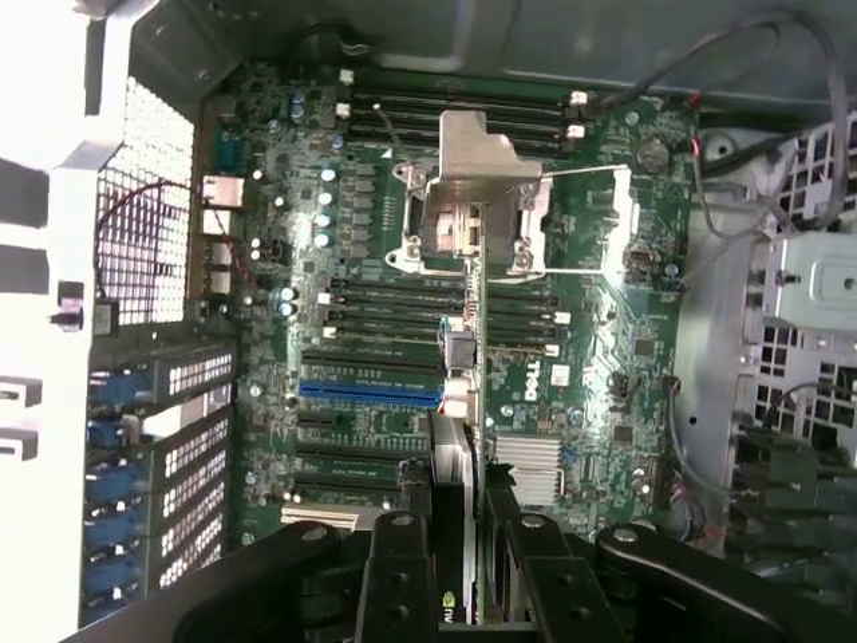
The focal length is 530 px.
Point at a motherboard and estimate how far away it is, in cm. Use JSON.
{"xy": [346, 298], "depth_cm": 33.7}
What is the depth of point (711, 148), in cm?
35.2
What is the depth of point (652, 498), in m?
0.35
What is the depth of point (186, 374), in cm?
26.8
